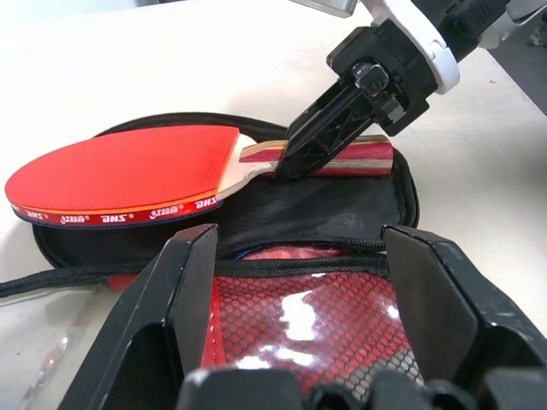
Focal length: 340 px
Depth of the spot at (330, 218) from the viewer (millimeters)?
207
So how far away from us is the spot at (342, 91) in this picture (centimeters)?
18.5
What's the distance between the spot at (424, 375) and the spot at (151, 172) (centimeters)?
15.6
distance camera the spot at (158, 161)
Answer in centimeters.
19.1
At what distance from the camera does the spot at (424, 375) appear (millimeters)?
77
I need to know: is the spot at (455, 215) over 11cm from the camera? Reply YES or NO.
YES.
